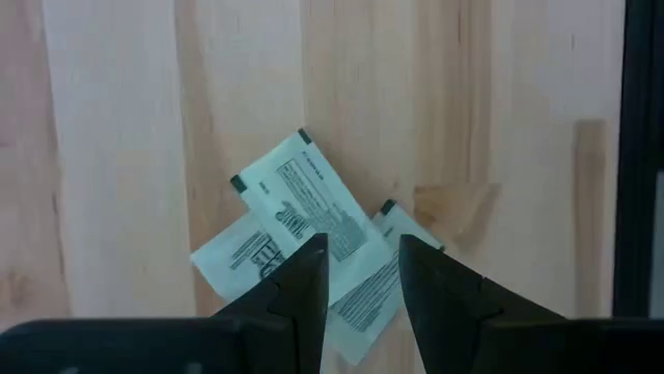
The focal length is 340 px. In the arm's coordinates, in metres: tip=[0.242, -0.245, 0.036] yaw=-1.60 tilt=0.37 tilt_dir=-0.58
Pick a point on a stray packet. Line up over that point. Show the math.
Stray packet: at (294, 192)
Where the gripper would land: (350, 237)
Error right in the picture ≈ -0.022 m
Error up in the picture ≈ 0.017 m
Picture right, in the arm's axes = (cos(yaw), sin(yaw)) = (cos(-1.60), sin(-1.60)) = (-0.029, -1.000)
Picture up, in the arm's axes = (-sin(yaw), cos(yaw)) = (1.000, -0.029)
Move = error right * picture right + error up * picture up = -0.022 * (-0.029, -1.000) + 0.017 * (1.000, -0.029) = (0.018, 0.022) m
New position = tip + move = (0.242, -0.245) + (0.018, 0.022) = (0.260, -0.223) m
Length of the move = sqrt(0.018^2 + 0.022^2) = 0.028 m
Lined up already (within 0.02 m)? 0.028 >= 0.02, so no
